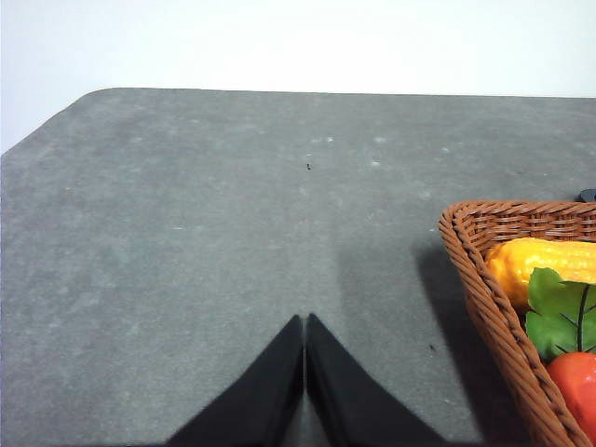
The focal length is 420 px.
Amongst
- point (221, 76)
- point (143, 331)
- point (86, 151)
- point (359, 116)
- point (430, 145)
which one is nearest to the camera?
point (143, 331)

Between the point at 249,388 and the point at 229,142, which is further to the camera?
the point at 229,142

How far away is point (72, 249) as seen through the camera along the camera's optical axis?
341 millimetres

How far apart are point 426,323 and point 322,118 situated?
15.78 inches

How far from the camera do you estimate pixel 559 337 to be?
218 mm

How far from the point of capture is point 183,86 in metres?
0.71

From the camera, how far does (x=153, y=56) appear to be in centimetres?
68.0

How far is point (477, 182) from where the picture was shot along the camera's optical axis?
0.47 m

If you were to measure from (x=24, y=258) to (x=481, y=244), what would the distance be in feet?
1.12

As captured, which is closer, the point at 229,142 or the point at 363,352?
the point at 363,352

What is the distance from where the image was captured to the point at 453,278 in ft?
1.07

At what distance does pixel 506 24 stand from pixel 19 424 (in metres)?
0.77

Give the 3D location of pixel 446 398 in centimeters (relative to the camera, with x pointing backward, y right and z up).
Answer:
(-24.0, 7.7, -9.9)

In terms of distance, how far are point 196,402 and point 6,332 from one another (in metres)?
0.14

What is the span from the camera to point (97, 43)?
66.6 centimetres

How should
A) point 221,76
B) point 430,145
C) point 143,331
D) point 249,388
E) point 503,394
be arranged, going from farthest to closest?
point 221,76 → point 430,145 → point 143,331 → point 503,394 → point 249,388

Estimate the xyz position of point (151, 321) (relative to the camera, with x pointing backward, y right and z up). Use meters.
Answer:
(-0.280, -0.104, -0.065)

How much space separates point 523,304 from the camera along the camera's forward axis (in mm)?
249

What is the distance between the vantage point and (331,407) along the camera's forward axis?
79mm

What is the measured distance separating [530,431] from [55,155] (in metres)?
0.51

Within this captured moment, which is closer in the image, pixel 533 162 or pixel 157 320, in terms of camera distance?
pixel 157 320

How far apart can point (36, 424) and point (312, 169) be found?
0.34m

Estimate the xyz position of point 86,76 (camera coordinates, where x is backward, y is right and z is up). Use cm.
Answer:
(-69.4, -36.5, 23.9)
